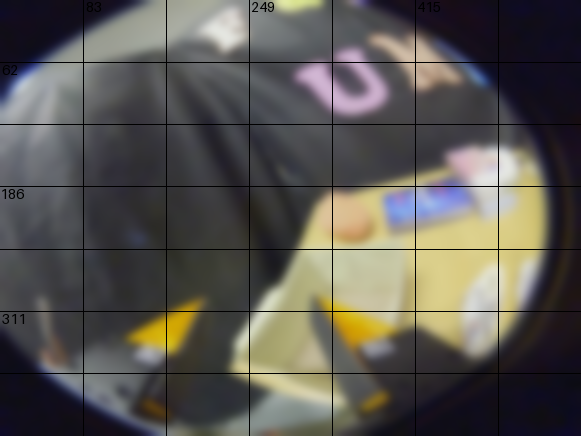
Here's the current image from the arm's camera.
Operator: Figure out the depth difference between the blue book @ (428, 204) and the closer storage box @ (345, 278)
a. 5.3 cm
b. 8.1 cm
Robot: b
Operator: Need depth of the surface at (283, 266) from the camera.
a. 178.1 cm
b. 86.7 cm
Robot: b
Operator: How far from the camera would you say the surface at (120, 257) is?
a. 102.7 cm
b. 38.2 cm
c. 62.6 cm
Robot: b
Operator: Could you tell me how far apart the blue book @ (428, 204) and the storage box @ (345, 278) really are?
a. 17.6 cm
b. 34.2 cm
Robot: b
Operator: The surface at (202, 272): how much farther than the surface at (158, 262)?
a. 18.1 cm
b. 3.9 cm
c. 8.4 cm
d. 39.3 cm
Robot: c
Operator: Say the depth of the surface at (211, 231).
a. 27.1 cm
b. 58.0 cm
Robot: b
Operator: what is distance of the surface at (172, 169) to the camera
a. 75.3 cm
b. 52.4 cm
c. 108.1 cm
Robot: b
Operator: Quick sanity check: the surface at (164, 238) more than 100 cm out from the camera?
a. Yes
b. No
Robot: b
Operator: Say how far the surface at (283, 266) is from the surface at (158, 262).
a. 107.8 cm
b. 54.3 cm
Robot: b
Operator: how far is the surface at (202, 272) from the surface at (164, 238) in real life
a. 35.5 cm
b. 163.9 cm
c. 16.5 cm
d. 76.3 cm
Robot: c
